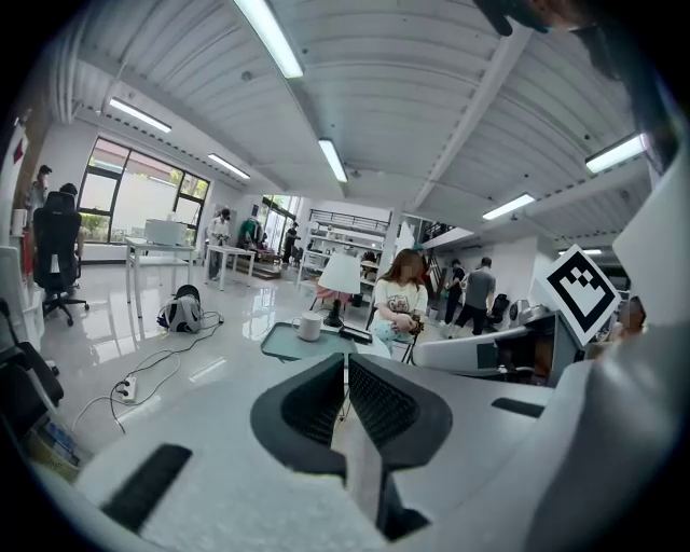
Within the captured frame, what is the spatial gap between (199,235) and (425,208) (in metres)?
6.370

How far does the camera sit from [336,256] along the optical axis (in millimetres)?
771

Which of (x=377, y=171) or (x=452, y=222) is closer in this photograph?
(x=377, y=171)

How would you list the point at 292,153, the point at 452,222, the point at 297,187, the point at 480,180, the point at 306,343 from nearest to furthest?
the point at 306,343
the point at 480,180
the point at 292,153
the point at 452,222
the point at 297,187

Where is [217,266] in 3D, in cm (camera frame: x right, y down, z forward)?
(-271.6, -18.9, 292.9)

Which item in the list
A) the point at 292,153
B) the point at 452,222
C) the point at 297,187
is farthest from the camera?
the point at 297,187

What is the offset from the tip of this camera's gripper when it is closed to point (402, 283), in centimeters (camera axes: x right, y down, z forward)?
(46.1, 0.7, 119.3)

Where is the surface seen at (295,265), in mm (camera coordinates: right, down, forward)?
(-1492, -299, 4756)

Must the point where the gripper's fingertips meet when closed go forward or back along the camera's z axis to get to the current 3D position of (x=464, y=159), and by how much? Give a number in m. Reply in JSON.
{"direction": "forward", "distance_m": 1.698}

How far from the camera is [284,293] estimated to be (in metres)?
3.295

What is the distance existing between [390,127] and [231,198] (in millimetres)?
4901

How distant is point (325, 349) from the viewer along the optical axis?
561mm

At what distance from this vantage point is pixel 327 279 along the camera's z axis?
2.457ft

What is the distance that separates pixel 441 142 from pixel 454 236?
3.754 m

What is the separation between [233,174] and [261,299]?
13.034 ft

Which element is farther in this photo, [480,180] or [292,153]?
[292,153]

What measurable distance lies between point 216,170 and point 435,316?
7.503m

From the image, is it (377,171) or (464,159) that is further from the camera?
(377,171)

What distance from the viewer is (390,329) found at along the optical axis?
1.048 meters

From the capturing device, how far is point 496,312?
363.5 cm

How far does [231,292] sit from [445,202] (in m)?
4.911

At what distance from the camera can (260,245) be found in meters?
5.044

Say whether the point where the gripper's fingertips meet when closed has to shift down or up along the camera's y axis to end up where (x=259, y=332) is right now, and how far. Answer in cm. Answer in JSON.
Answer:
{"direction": "down", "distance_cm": 60.2}

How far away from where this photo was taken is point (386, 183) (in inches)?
129.73

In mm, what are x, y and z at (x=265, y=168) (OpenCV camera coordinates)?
(-1974, -2648, 3369)

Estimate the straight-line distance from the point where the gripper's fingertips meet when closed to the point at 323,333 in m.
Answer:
0.625

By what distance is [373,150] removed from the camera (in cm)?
228.7
